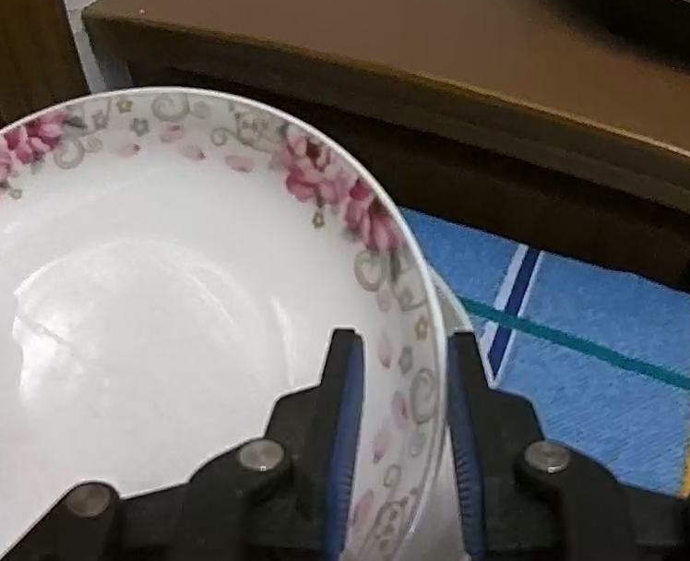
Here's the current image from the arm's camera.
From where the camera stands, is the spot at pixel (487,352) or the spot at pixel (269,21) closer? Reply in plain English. The spot at pixel (487,352), it seems.
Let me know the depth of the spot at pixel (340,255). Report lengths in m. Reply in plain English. Maybe 0.150 meters.
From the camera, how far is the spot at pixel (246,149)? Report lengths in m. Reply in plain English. Looks like 0.165 meters.
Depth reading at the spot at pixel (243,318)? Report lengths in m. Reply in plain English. Roughly 0.154 meters from the viewpoint.
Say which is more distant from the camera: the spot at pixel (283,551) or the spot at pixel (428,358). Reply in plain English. The spot at pixel (428,358) is more distant.
